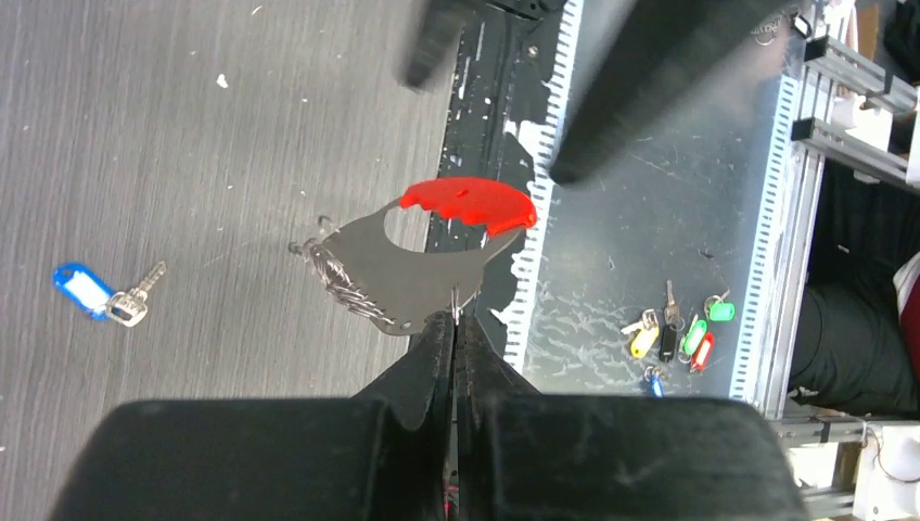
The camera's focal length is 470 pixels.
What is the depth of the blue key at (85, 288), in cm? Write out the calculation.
Physical size ≈ 2.3 cm
Edges: (74, 301), (97, 276)
Size in pixels = √((97 − 74)² + (301 − 276)²) = 34 px
Depth = focal length × physical size ÷ size in pixels = 470 × 2.3 ÷ 34 = 31.8 cm
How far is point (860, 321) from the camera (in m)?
0.75
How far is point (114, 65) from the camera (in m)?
0.34
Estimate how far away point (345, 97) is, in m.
0.41
